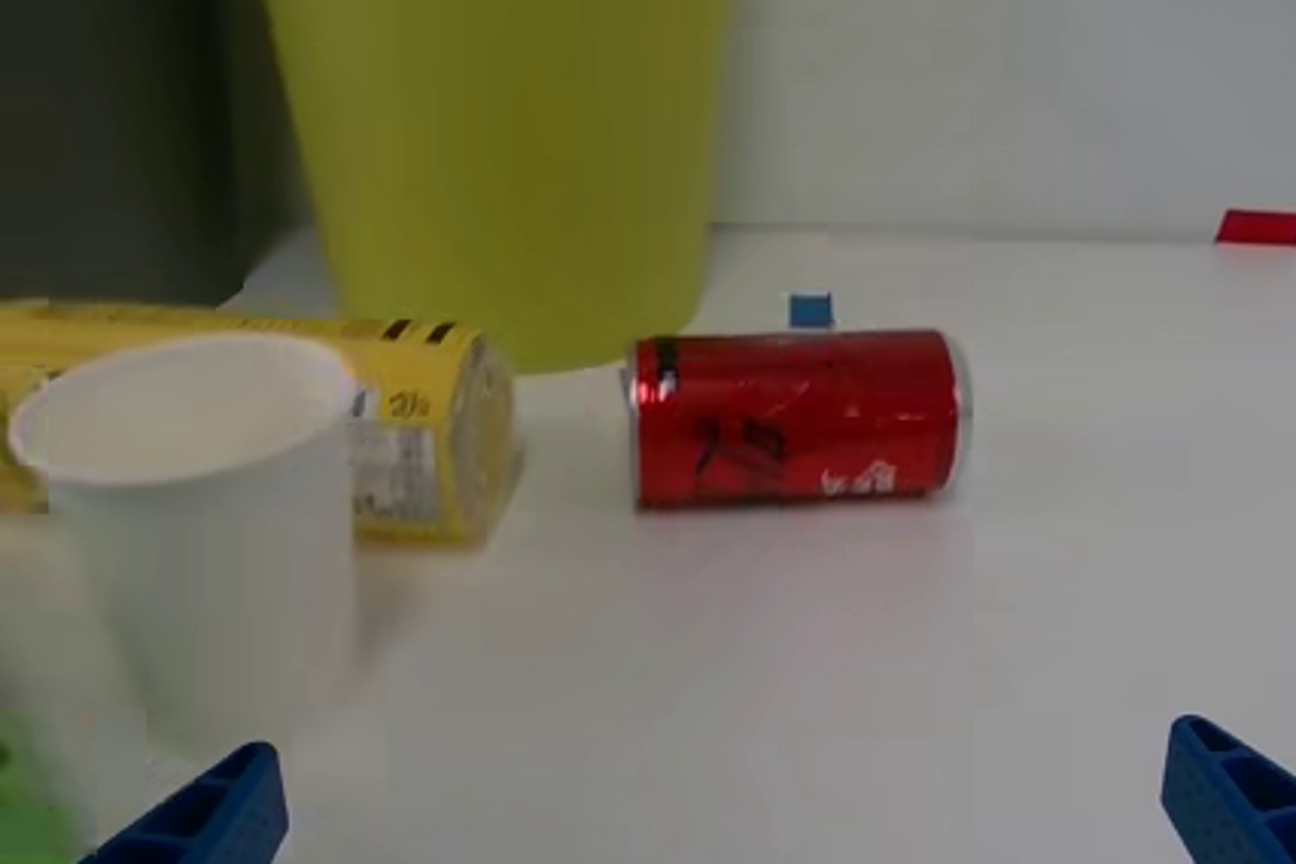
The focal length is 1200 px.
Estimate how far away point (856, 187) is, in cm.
61.6
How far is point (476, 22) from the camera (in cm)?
40.0
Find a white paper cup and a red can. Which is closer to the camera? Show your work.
White paper cup: pixel (214, 515), depth ≈ 24.2 cm
Red can: pixel (859, 412), depth ≈ 36.3 cm
Depths: 24.2 < 36.3
Answer: white paper cup
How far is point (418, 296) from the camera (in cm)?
46.2
